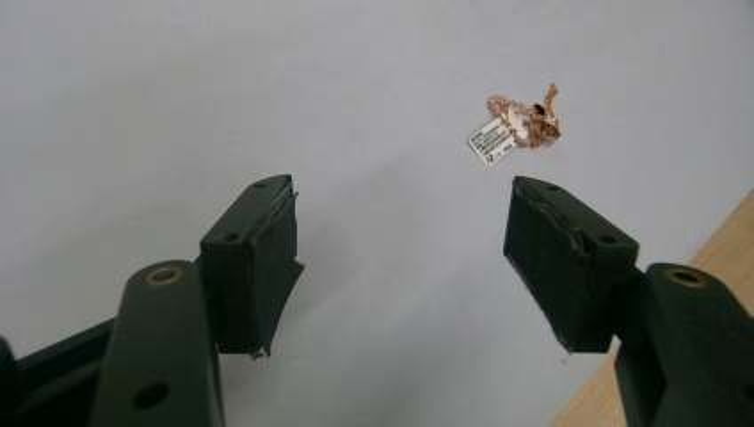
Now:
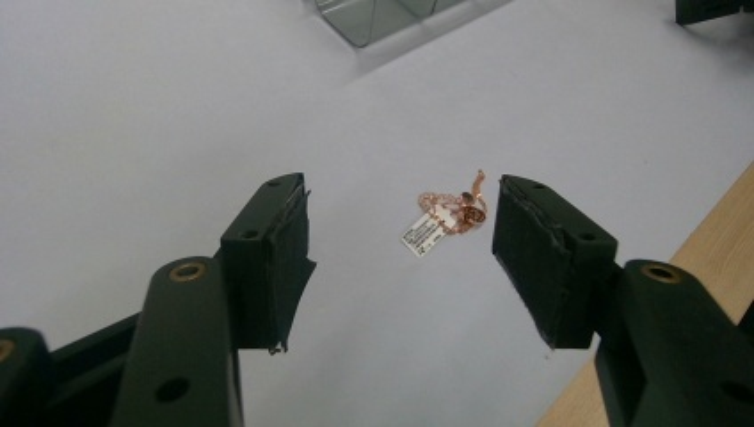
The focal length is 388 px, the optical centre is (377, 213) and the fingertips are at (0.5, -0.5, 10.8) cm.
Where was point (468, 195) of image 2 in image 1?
[541, 108]
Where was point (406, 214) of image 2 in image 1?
[473, 117]
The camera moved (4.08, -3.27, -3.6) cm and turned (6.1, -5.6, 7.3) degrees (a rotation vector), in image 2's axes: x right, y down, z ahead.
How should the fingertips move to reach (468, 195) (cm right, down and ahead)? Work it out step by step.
Match in image 1: (541, 108)
Lens distortion: small
Without the rotation = (541, 108) rotated by (-6.1, 5.6, -7.3) degrees = (570, 125)
Shift in x = 570 - 468 = 102 px
Pixels from centre = 570 - 377 = 193 px
Depth = (focal length × move right - pixels from centre × move ahead) / shift = (388 × 4.08 - 193 × (-3.6)) / 102 = (1583.04 - (-694.8)) / 102 = 2277.84 / 102 = 22.3 cm
Right of the camera = (x - centre x) × depth / focal length = (468 - 377) × 22.3 / 388 = 5.2 cm
Down from the camera = (y - centre y) × depth / focal length = (195 - 213) × 22.3 / 388 = -1.0 cm
From the fingertips = (right, down, depth) - fingertips = (5.2, -1.0, 22.3) - (0.5, -0.5, 10.8) = (4.7, -0.5, 11.5) cm
Between the fingers? no
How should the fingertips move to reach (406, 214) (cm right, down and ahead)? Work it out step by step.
Match in image 1: (473, 117)
Lens distortion: small
Without the rotation = (473, 117) rotated by (-6.1, 5.6, -7.3) degrees = (501, 144)
Shift in x = 501 - 406 = 95 px
Pixels from centre = 501 - 377 = 124 px
Depth = (focal length × move right - pixels from centre × move ahead) / shift = (388 × 4.08 - 124 × (-3.6)) / 95 = (1583.04 - (-446.4)) / 95 = 2029.44 / 95 = 21.4 cm
Right of the camera = (x - centre x) × depth / focal length = (406 - 377) × 21.4 / 388 = 1.6 cm
Down from the camera = (y - centre y) × depth / focal length = (214 - 213) × 21.4 / 388 = 0.1 cm
From the fingertips = (right, down, depth) - fingertips = (1.6, 0.1, 21.4) - (0.5, -0.5, 10.8) = (1.1, 0.6, 10.6) cm
Between the fingers? no
